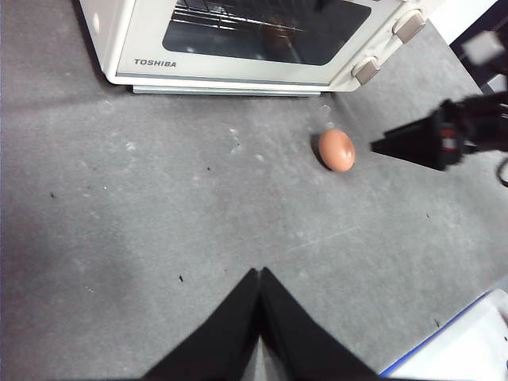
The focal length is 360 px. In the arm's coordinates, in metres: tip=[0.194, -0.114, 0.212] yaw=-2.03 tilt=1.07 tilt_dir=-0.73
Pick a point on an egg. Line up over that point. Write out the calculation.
Egg: at (337, 152)
Going straight down, the gripper lands at: (144, 378)
Offset right in the image ≈ 0.183 m
Offset up in the image ≈ 0.266 m
Image right, in the arm's axes = (cos(yaw), sin(yaw)) = (cos(-2.03), sin(-2.03)) = (-0.443, -0.896)
Image up, in the arm's axes = (-sin(yaw), cos(yaw)) = (0.896, -0.443)
Move = offset right × image right + offset up × image up = 0.183 × (-0.443, -0.896) + 0.266 × (0.896, -0.443) = (0.157, -0.282) m
Target = tip + move = (0.194, -0.114) + (0.157, -0.282) = (0.351, -0.396) m
Distance to move = √(0.157² + (-0.282)²) = 0.323 m
Lined up to begin with (within 0.02 m)? 0.323 ≥ 0.02, so no
